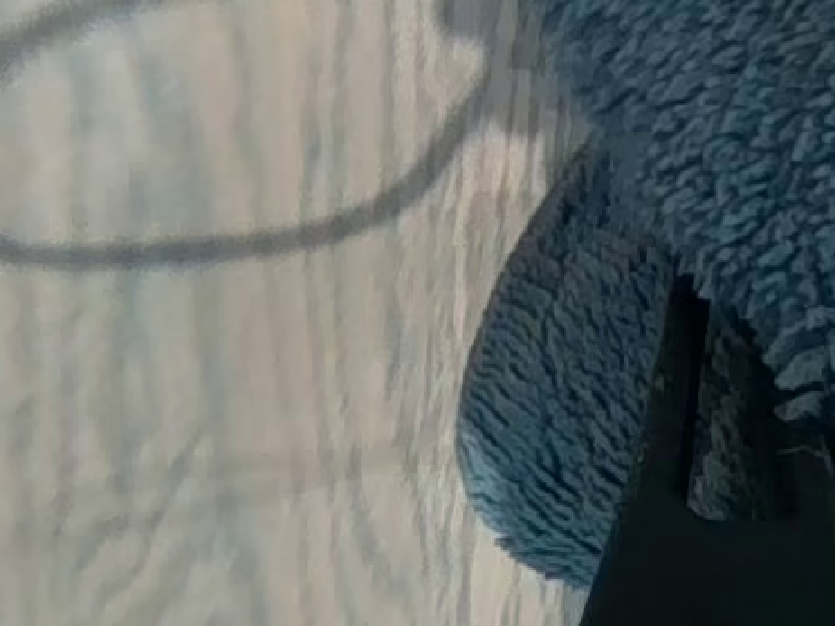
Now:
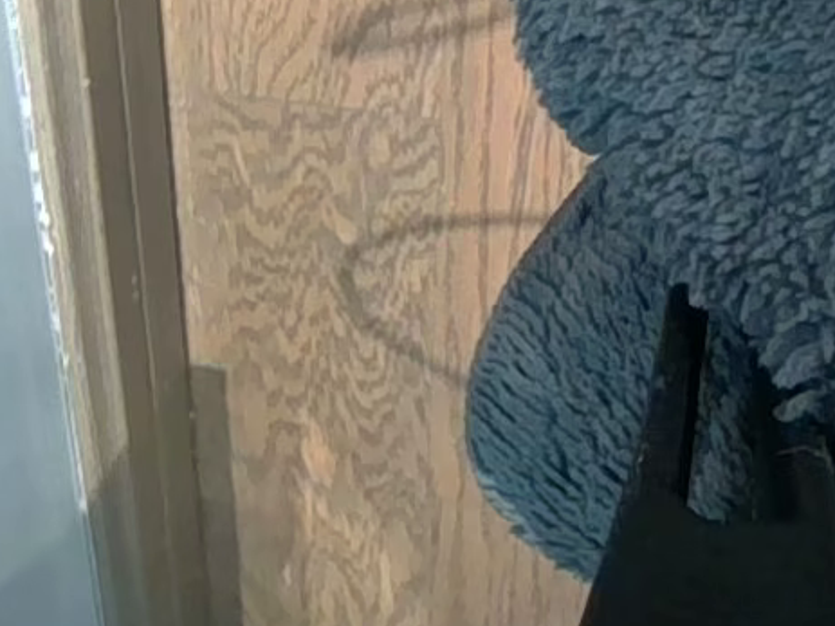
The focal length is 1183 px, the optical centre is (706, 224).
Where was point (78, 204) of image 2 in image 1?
out of view
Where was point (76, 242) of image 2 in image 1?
out of view
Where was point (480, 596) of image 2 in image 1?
out of view
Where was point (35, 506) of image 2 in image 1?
out of view
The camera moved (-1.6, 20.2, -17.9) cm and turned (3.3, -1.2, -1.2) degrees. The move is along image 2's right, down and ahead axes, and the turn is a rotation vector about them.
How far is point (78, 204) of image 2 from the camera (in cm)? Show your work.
Same point in image 1: out of view, so can't triangulate
Depth ≈ 44.8 cm
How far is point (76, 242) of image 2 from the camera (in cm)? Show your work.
Same point in image 1: out of view, so can't triangulate
Depth ≈ 45.4 cm
